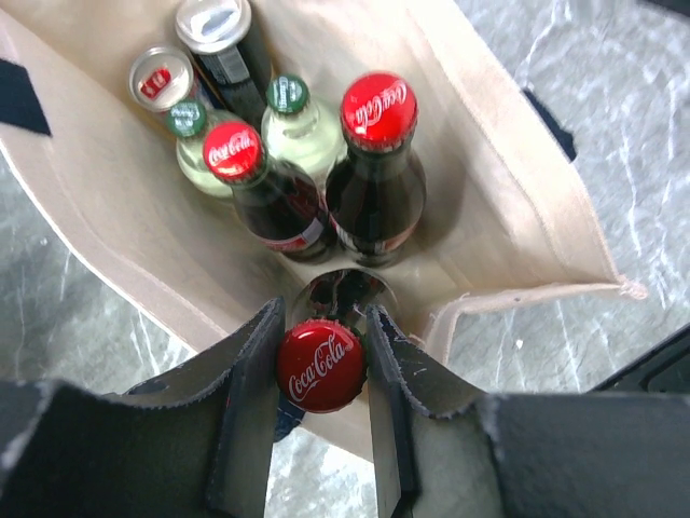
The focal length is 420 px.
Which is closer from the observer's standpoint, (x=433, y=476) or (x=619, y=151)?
(x=433, y=476)

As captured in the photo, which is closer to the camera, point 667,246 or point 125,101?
point 125,101

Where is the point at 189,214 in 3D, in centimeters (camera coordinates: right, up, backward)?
(-11.3, 3.5, -30.9)

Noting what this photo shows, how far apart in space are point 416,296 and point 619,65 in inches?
12.67

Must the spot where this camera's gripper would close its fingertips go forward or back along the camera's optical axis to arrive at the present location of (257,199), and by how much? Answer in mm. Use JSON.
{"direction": "forward", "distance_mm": 79}

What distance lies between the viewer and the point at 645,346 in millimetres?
404

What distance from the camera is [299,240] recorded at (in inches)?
11.42

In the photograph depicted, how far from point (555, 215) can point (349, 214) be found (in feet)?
0.341

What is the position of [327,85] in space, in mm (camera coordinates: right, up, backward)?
(-14, 149, -358)

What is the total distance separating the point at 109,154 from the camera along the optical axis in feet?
0.812

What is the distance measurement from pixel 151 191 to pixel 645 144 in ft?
1.520

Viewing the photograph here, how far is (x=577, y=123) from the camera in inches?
16.93

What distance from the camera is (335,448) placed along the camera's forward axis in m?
0.031

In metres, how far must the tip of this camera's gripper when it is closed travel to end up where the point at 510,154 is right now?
0.114

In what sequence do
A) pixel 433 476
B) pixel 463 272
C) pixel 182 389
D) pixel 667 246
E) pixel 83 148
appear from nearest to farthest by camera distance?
pixel 433 476 → pixel 182 389 → pixel 83 148 → pixel 463 272 → pixel 667 246

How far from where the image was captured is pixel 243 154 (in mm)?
187

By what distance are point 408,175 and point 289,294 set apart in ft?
0.700

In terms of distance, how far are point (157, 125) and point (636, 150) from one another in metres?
0.454

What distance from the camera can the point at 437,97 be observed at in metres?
0.222

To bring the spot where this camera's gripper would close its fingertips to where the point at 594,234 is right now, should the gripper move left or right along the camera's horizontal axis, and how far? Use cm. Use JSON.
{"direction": "right", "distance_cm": 10.6}

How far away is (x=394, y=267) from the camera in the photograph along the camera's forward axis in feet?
1.364

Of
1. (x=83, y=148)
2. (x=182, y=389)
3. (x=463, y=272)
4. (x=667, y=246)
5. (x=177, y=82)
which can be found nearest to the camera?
(x=182, y=389)

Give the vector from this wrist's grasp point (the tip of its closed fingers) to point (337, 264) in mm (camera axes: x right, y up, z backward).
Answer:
(0, 15, -263)

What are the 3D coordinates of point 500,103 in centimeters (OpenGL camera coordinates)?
(6.8, 6.9, -18.2)

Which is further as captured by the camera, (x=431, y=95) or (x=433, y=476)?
(x=431, y=95)

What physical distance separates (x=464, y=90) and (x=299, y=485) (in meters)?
0.182

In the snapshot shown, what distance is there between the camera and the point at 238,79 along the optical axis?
338mm
